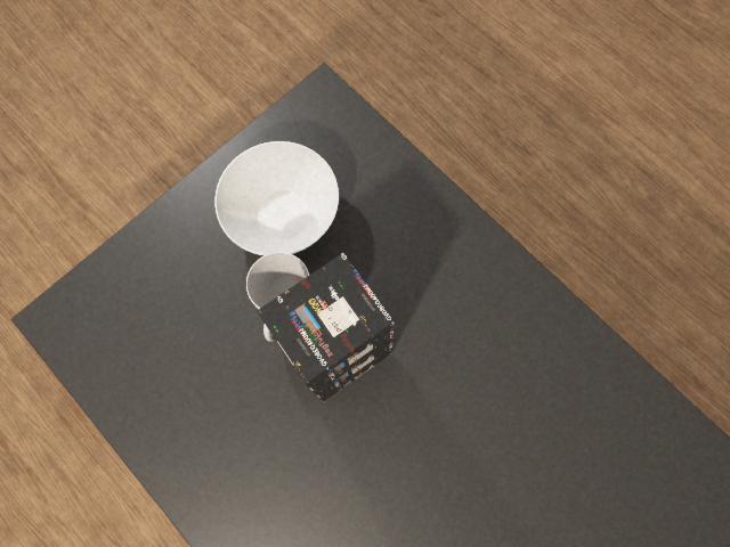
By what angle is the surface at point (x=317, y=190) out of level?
51°
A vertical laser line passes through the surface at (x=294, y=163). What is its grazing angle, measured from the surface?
35°
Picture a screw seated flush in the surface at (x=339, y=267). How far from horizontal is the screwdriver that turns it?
90°
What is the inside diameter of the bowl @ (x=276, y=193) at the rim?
19.2 centimetres
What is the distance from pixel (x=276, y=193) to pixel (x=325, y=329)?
39.3 centimetres
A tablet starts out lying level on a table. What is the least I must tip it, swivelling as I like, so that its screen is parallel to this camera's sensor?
16°
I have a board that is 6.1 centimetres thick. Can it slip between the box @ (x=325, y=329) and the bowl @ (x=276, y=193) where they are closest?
yep
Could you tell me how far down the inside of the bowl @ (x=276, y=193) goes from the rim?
7.5 centimetres
